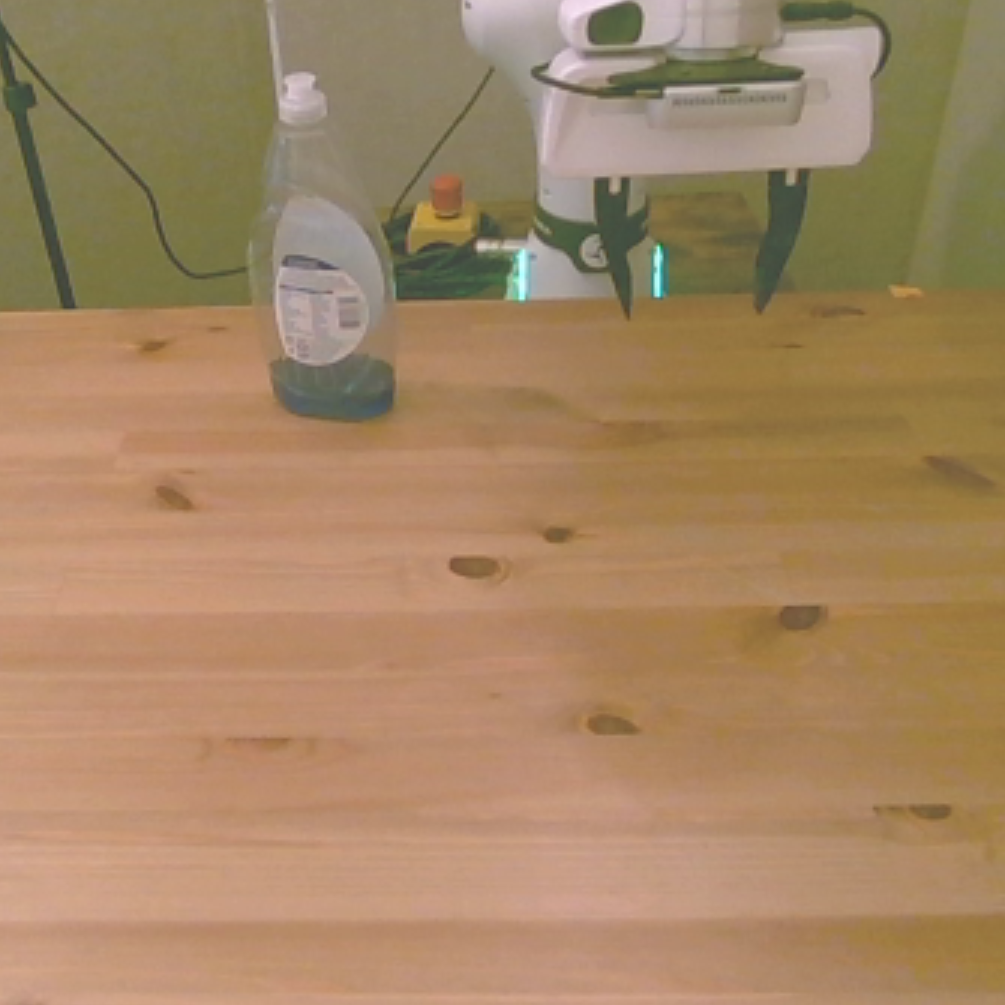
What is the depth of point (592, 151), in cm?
70.6
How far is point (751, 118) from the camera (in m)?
0.695
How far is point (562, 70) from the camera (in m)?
0.685
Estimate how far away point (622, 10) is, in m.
0.656
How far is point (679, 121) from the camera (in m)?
0.697
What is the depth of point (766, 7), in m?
0.646
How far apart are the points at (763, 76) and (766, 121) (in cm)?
2.7
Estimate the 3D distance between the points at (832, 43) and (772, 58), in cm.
3.5
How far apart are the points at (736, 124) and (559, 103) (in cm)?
10.8
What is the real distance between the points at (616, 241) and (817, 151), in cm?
13.0
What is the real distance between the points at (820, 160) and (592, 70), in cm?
15.3
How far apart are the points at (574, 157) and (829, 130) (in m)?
0.152
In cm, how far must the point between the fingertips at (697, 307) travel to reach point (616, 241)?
7.8
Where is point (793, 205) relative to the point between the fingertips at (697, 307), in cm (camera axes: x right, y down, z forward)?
4.9, -6.0, -4.5
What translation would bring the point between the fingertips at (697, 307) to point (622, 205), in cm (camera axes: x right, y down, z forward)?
-5.7, -6.1, -4.3
